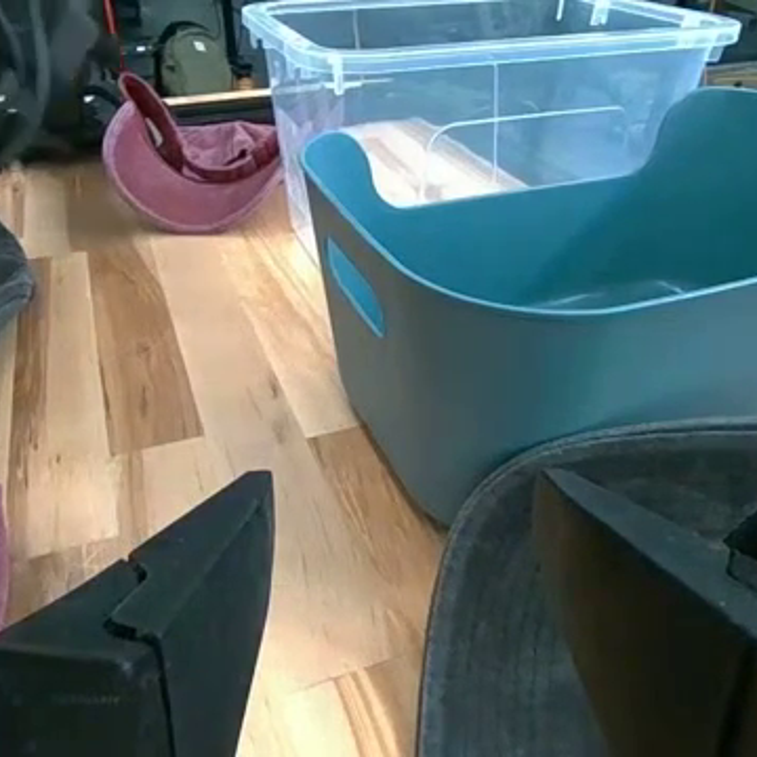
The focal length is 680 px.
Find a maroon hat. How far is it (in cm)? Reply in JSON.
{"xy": [196, 175], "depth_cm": 54.4}
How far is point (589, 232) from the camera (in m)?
0.400
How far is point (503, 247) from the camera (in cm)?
38.2
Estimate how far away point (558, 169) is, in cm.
39.1
